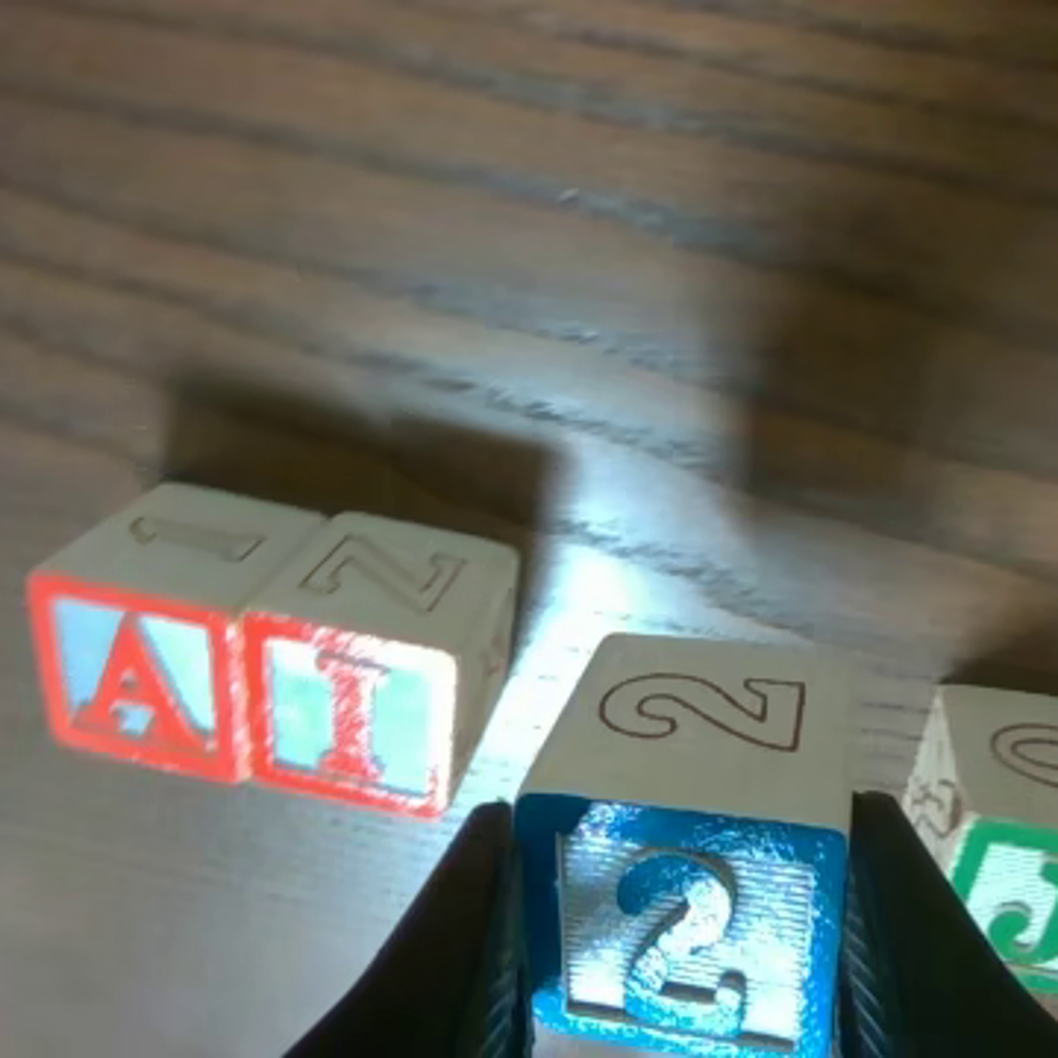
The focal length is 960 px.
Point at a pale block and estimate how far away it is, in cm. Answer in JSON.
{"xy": [383, 615], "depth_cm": 12.6}
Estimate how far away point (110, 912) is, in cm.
20.0
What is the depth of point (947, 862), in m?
0.13
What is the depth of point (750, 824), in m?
0.08
